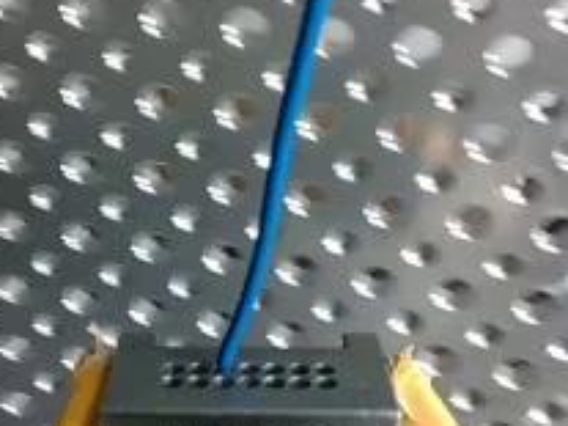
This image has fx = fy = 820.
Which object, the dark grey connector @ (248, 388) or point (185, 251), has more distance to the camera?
Looks like point (185, 251).
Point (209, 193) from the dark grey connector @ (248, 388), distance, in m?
Straight line: 0.101 meters.
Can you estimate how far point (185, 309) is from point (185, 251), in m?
About 0.017 meters apart.
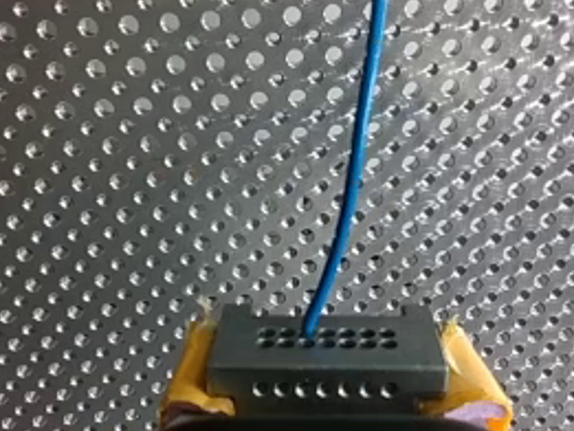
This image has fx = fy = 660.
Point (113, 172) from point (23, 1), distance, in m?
Straight line: 0.092 meters.
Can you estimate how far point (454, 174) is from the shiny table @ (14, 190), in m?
About 0.241 meters apart.
